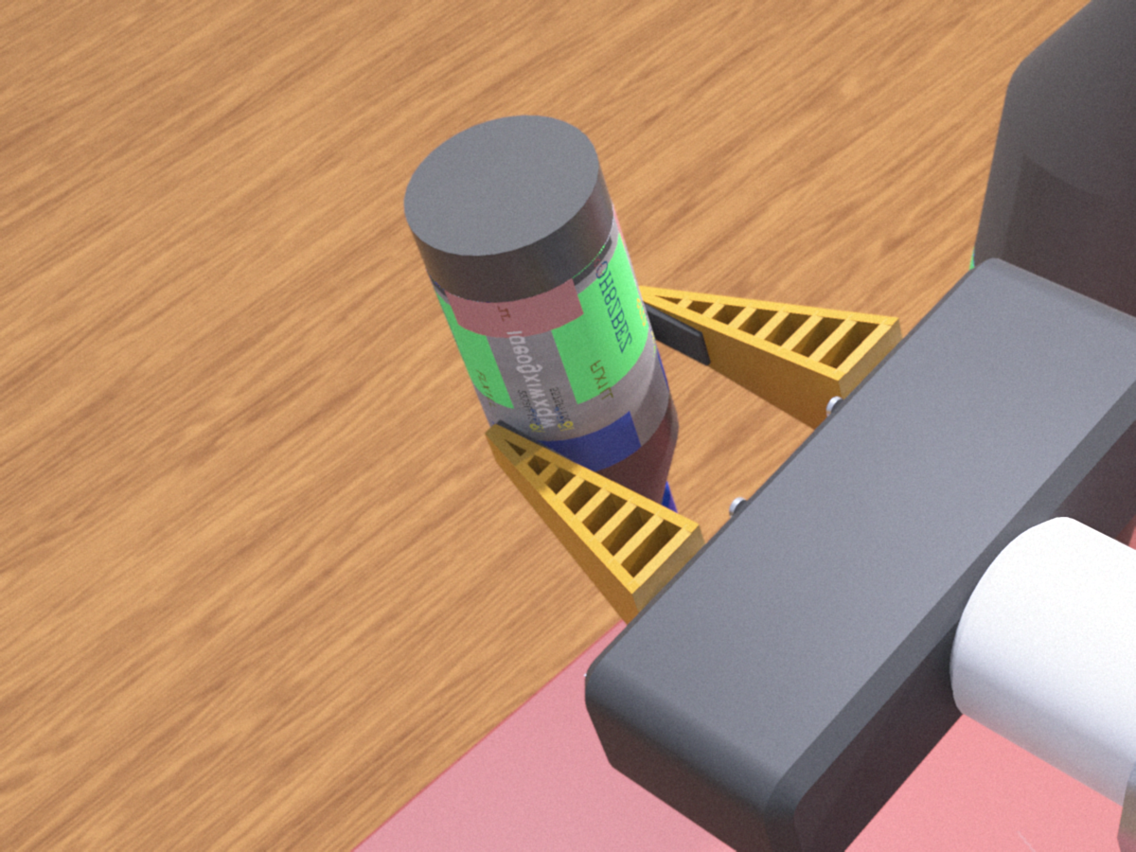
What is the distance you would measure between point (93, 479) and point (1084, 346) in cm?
150.7

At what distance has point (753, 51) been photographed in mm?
2239

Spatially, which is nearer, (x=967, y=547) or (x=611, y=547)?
(x=967, y=547)

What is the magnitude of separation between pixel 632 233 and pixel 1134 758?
1674 millimetres

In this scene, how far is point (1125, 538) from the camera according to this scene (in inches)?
35.36

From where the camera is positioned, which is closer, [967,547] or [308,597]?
[967,547]

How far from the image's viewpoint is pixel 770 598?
0.459m

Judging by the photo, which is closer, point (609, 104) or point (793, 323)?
point (793, 323)

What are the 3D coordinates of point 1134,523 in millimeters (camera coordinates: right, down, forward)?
(230, 40, 900)

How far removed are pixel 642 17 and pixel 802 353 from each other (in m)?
1.798

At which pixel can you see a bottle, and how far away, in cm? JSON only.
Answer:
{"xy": [545, 296], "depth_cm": 49.3}

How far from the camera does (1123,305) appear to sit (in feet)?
2.517

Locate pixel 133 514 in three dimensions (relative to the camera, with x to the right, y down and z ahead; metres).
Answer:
(-0.367, 0.075, 1.873)

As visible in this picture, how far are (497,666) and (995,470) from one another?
133.1 centimetres

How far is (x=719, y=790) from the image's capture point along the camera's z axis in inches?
17.29

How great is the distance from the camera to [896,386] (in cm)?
48.9

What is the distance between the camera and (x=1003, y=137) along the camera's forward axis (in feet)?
2.496

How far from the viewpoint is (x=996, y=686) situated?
44.3cm
